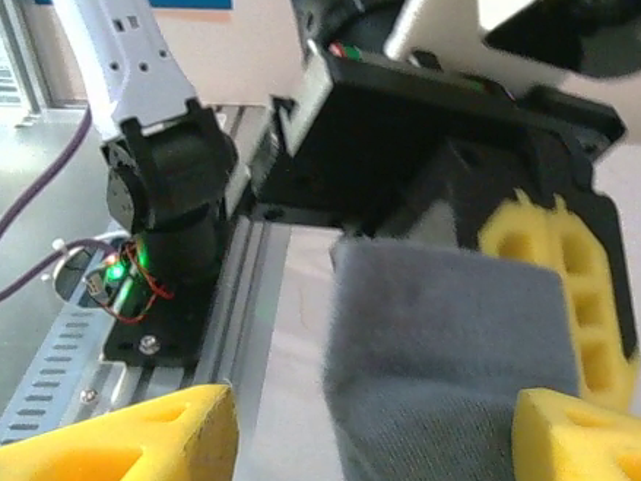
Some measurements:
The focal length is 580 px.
Measure how much further back point (x=298, y=258) is relative to point (x=136, y=35). A rough figure will do.
13 cm
Measure how much further back point (x=193, y=66) is relative to point (x=148, y=418). A rough figure will do.
63 cm
Measure how much further back point (x=212, y=174) is relative to point (x=82, y=451). A rough figure will do.
34 cm
What distance separates point (x=32, y=477) from the camera? A rough figure will do.
7 cm
